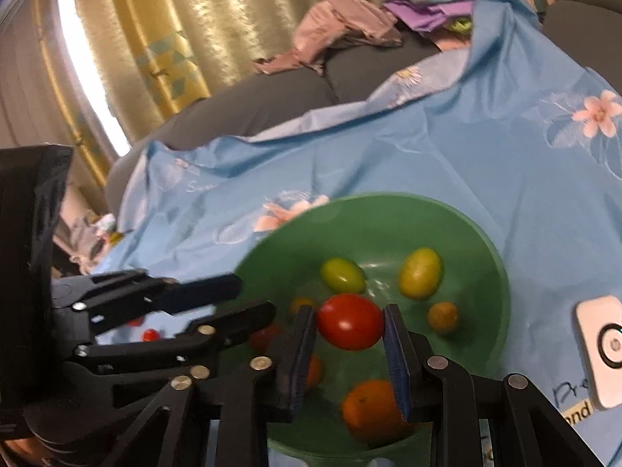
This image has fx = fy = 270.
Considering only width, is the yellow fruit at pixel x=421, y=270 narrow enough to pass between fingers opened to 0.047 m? yep
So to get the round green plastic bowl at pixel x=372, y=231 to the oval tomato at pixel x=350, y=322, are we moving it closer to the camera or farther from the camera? closer
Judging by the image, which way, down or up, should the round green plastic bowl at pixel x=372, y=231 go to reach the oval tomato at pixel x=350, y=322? down
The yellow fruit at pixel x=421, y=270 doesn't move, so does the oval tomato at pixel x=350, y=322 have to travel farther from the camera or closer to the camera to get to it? farther
